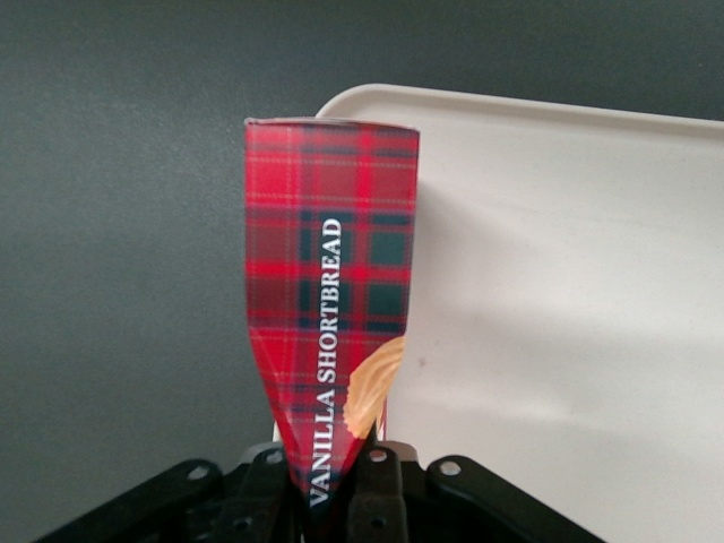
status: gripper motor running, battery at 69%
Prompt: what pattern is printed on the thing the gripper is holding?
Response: red and dark green tartan

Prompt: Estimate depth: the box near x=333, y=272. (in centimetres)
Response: 9.8 cm

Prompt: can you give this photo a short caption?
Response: gripper holding a shortbread box by a tray

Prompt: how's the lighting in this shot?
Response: it's fairly soft and a bit dim, with faint shadows on the pale surface.

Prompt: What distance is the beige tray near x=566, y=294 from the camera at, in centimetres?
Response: 21.7 cm

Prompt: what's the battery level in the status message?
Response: 69%

